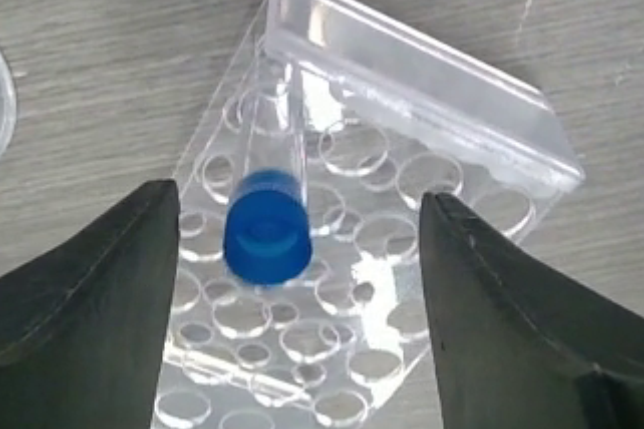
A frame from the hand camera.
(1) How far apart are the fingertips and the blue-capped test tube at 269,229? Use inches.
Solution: Approximately 1.6 inches
